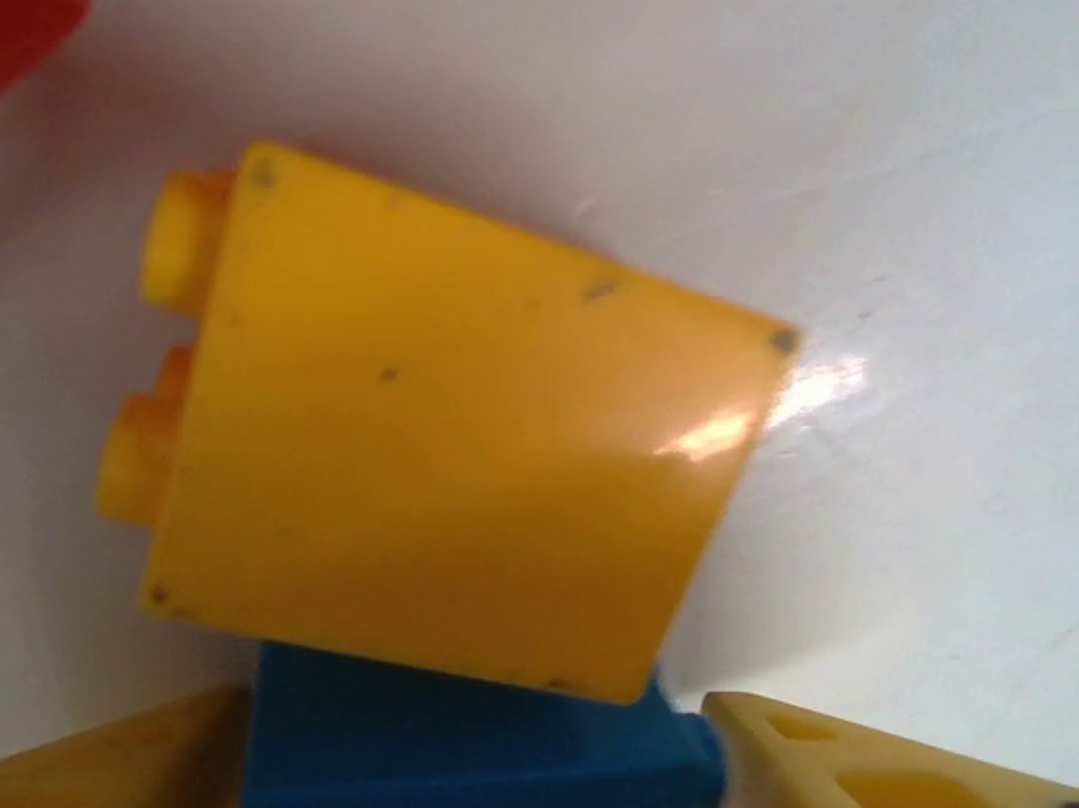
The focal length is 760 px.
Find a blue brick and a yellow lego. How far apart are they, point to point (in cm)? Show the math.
Blue brick: pixel (409, 791), depth ≈ 5.9 cm
Yellow lego: pixel (448, 442), depth ≈ 5.0 cm
Offset in the image plane ≈ 2.7 cm
Depth offset = 5.9 - 5.0 = 0.9 cm
Distance = sqrt(offset in the image plane^2 + depth offset^2) = sqrt(2.7^2 + 0.9^2) = 2.8 cm
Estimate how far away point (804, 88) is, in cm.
7.7
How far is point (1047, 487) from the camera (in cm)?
9.9
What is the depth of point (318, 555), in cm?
5.1
